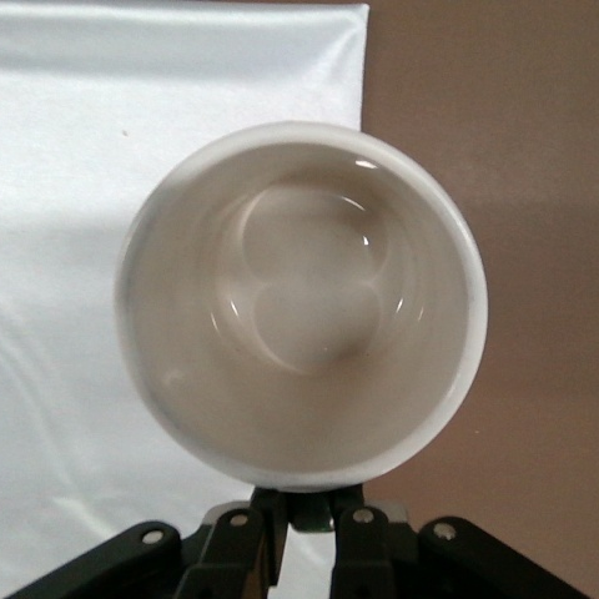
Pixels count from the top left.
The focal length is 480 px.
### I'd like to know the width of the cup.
~9.5cm

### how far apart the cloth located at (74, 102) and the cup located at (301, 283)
~21.2cm

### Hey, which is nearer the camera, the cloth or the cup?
the cup

